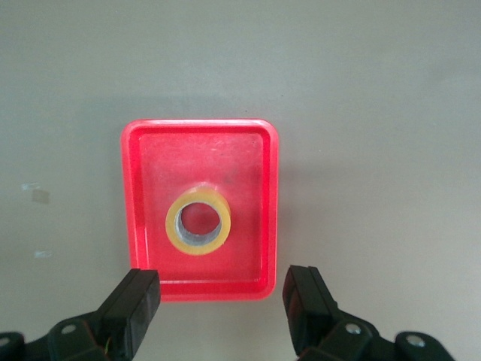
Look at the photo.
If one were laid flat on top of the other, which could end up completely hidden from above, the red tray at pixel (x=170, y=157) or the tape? the tape
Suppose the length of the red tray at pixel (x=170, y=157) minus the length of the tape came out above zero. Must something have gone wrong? no
